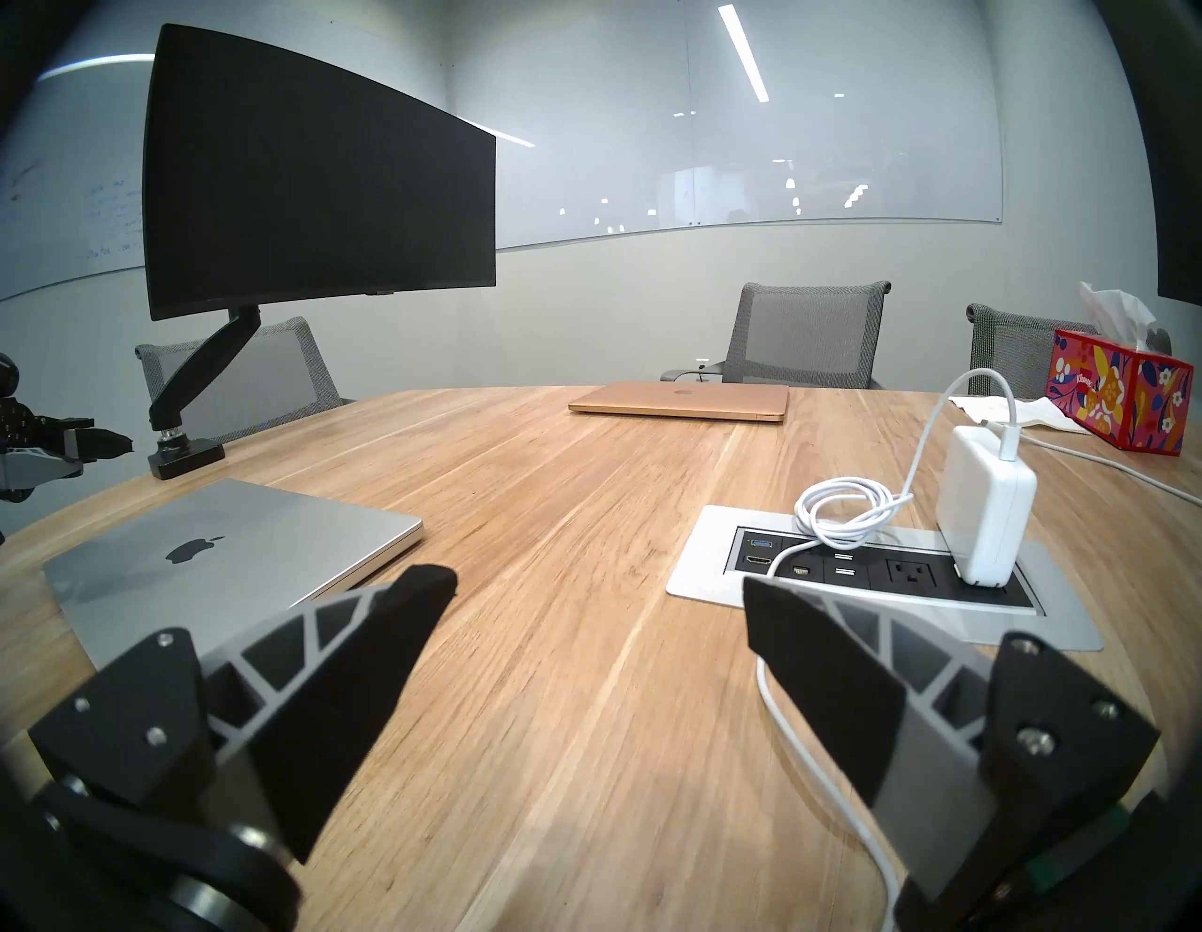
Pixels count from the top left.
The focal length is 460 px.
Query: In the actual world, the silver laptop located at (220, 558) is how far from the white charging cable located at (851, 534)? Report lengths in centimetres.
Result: 43.6cm
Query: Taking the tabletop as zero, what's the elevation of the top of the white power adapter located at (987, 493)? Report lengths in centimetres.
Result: 7.8cm
